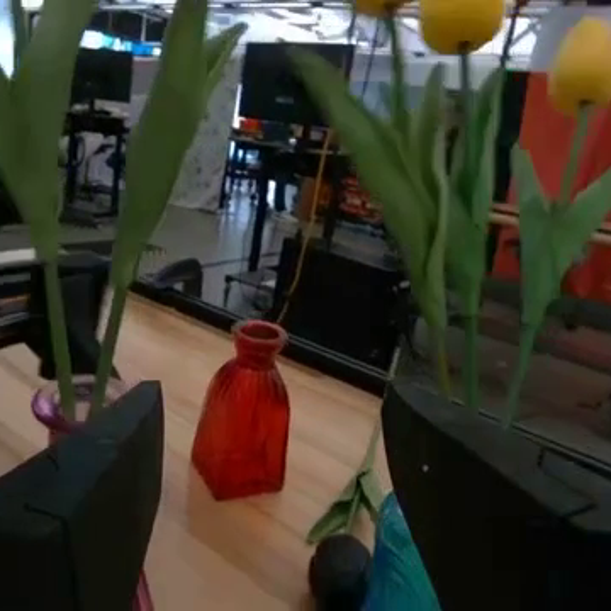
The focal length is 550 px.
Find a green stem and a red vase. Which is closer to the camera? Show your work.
Green stem: at (584, 109), depth ≈ 26.2 cm
Red vase: at (241, 438), depth ≈ 35.8 cm
Compare the depths: 26.2 < 35.8
Closer to the camera: green stem
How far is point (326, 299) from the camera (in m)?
2.460
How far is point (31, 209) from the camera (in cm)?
15.8
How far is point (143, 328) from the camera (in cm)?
61.7
